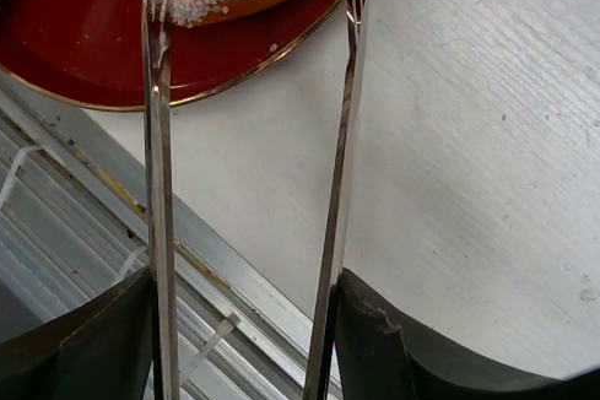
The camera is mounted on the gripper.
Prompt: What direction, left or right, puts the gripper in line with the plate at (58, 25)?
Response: Left

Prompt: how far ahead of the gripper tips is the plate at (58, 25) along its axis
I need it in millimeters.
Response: Approx. 173 millimeters

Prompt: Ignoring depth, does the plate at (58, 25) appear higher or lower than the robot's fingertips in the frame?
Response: Higher

